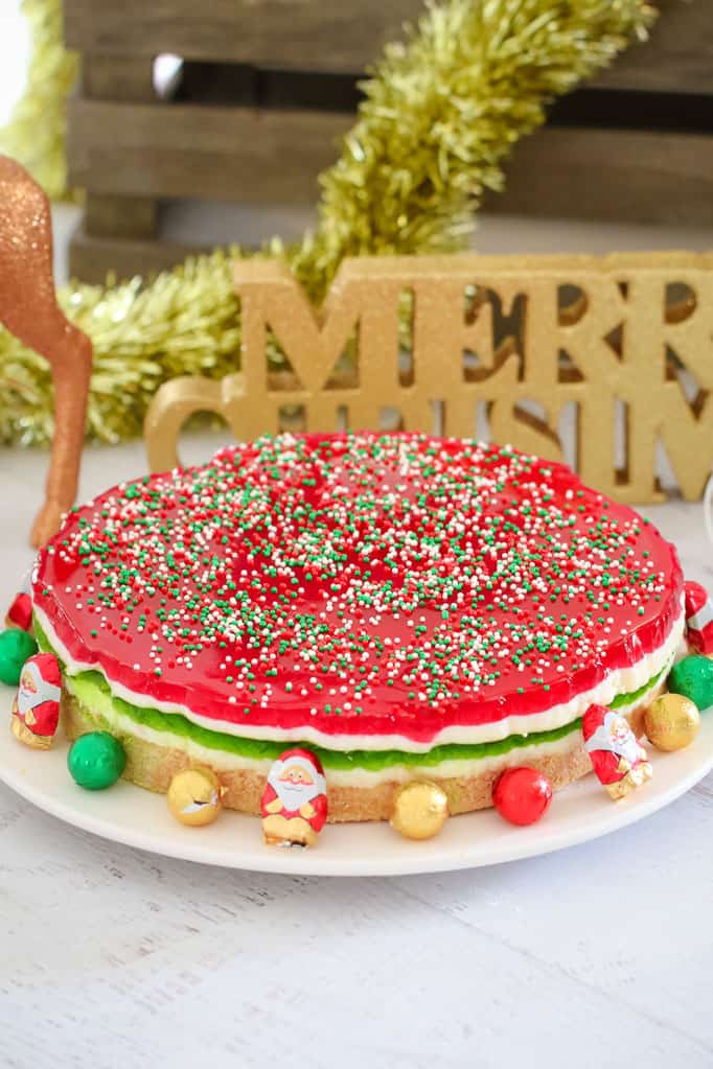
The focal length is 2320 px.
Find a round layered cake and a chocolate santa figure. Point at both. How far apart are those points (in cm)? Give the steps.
Round layered cake: pixel (360, 614), depth ≈ 86.4 cm
Chocolate santa figure: pixel (38, 701), depth ≈ 84.7 cm
Offset in the image plane ≈ 12.1 cm
Depth offset = 86.4 − 84.7 = 1.7 cm
Total distance = √(offset in the image plane² + depth offset²) = √(12.1² + 1.7²) = 12.2 cm
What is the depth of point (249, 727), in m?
0.810
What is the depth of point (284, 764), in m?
0.800
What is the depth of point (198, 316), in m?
1.195
